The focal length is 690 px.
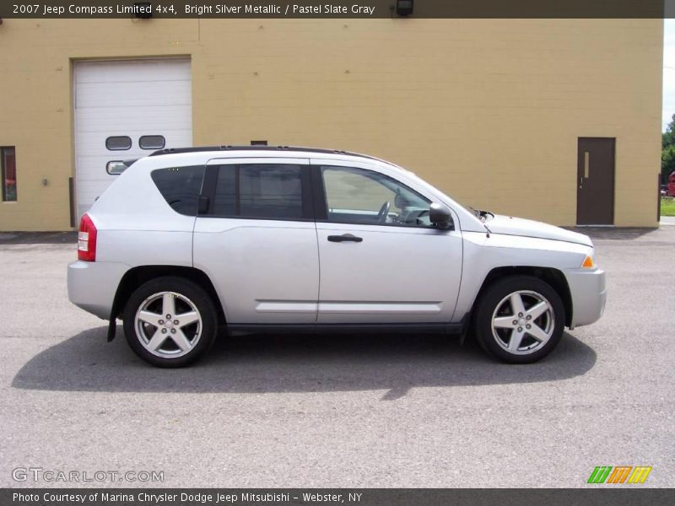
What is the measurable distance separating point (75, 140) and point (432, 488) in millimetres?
15922

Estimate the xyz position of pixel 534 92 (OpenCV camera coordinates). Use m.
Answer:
(4.82, -3.93, 16.89)

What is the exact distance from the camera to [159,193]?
19.4 ft

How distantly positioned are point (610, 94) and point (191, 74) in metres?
10.3

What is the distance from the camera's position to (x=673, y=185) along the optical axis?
1848 inches

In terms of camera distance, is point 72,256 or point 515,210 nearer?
point 72,256

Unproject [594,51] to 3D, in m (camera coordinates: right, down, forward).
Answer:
(6.27, -4.93, 16.86)

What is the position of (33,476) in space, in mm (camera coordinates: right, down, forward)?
(-1697, 1250, 3854)

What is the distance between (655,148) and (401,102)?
6382mm

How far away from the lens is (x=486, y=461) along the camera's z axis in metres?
4.05

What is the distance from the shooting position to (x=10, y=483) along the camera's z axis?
377 cm

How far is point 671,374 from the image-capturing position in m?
5.61

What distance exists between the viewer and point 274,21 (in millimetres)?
16922

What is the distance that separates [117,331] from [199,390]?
217cm

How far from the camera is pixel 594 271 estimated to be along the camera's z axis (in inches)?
236

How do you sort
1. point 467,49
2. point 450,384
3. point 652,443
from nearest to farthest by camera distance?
point 652,443
point 450,384
point 467,49

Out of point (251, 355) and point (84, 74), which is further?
point (84, 74)

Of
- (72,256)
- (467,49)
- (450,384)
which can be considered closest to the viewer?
(450,384)

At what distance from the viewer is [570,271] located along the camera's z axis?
589 centimetres

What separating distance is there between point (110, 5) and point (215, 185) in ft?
43.4

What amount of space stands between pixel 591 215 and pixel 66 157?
13.2 meters

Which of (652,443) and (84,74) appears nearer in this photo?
(652,443)

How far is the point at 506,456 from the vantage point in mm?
4113
